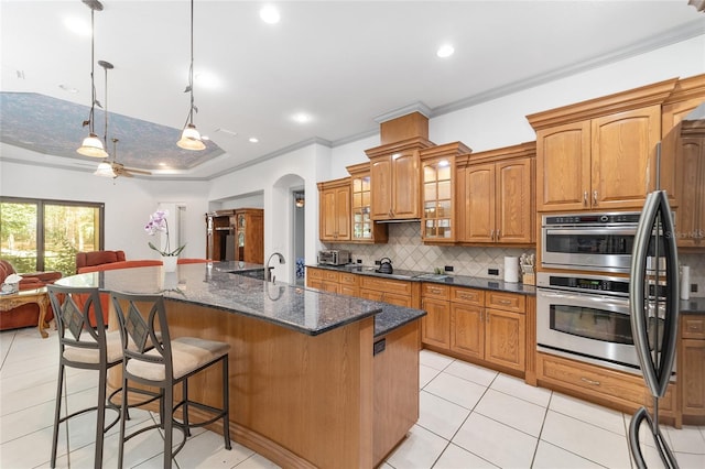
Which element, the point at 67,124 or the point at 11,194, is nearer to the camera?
the point at 67,124

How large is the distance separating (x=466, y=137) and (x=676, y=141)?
2732 mm

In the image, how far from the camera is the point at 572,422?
2100 millimetres

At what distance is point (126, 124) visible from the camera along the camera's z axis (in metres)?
4.66

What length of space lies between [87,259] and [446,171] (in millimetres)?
8026

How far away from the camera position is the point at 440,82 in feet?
10.3

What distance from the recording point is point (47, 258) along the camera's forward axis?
6.41m

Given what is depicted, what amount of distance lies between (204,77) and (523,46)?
3231 millimetres

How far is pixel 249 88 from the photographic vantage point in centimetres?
330

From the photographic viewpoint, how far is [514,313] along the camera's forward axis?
2688 mm

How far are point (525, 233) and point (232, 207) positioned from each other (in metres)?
7.91

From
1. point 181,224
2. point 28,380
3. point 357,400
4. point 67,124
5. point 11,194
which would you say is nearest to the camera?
point 357,400

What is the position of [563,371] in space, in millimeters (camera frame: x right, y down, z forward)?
(1814, 1180, 2398)

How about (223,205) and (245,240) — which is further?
(223,205)

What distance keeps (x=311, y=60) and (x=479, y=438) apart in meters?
3.50

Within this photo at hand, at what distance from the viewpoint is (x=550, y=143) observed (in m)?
2.52

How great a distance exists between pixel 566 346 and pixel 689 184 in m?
1.94

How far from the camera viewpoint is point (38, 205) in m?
6.27

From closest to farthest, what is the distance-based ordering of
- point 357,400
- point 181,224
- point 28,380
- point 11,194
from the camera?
point 357,400
point 28,380
point 11,194
point 181,224

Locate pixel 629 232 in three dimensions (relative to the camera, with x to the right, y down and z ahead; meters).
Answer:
(2.11, -0.01, 2.13)

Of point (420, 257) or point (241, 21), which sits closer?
point (241, 21)

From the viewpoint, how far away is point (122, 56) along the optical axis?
2.69 metres

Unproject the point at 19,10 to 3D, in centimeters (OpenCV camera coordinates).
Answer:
(-254, -171, 213)
